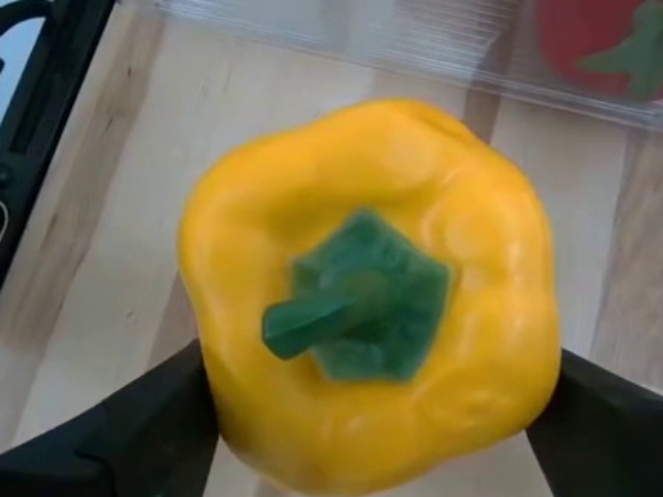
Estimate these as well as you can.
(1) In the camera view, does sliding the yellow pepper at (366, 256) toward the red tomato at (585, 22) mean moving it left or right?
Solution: Right
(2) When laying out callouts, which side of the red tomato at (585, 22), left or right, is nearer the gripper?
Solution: Left
